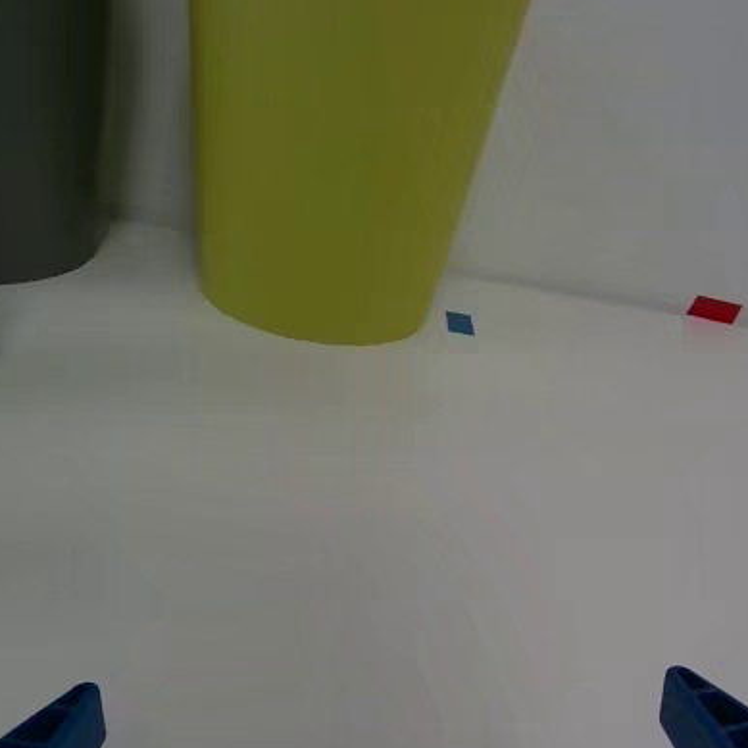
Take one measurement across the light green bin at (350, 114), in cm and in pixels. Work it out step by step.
True size ≈ 16.8 cm
Edges: (192, 74), (481, 146)
Size in the image = sqrt((481 - 192)^2 + (146 - 74)^2) = 298 px
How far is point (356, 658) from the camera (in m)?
0.260
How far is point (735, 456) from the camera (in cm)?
44.1
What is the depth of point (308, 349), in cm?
45.6
